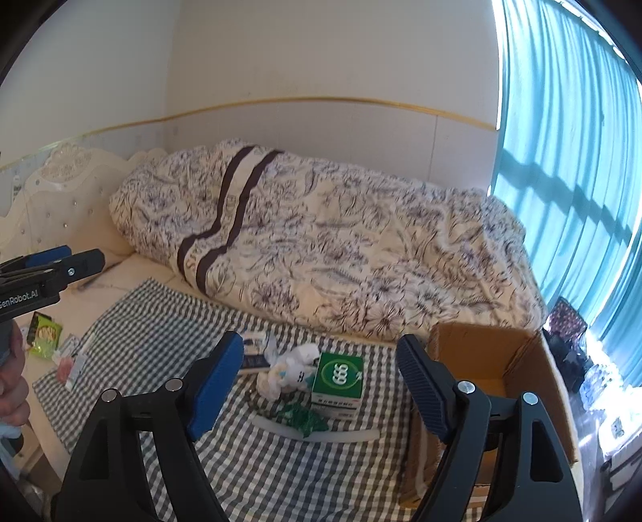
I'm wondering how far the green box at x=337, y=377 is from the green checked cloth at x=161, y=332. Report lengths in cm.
44.2 centimetres.

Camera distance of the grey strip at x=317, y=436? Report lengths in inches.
13.3 inches.

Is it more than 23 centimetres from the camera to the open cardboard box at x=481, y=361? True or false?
True.

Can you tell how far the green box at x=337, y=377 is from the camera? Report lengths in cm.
36.6 centimetres.

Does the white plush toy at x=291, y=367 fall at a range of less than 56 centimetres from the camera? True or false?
True.

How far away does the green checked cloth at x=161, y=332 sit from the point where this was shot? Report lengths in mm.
505 millimetres.

